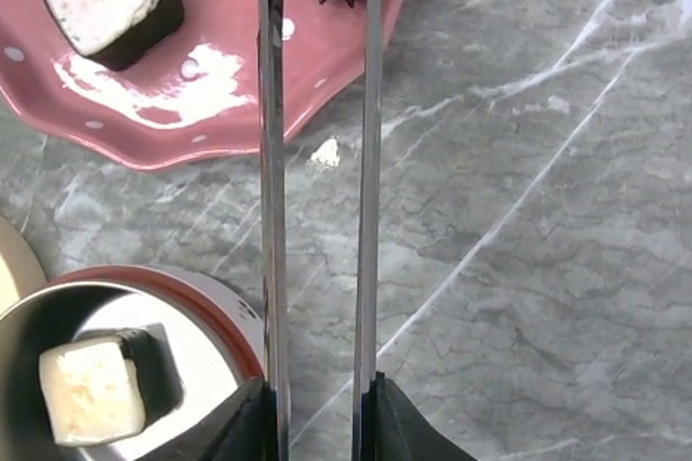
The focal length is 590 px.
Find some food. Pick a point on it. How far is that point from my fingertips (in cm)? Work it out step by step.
Where the fingertips would meet: pixel (319, 389), depth ≈ 14.9 cm
Food: pixel (113, 9), depth ≈ 20.4 cm
Forward = object depth − fingertip depth = 20.4 − 14.9 = 5.5 cm
Right of the fingertips ≈ -7.5 cm
Down from the fingertips ≈ -12.7 cm
Total distance = √(forward² + right² + down²) = √(5.5² + (-7.5)² + (-12.7)²) = 15.7 cm
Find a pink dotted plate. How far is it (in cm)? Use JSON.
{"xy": [183, 105], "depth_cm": 23.1}
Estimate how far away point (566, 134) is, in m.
0.22
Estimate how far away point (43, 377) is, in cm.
23.2
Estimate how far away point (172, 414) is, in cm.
25.9
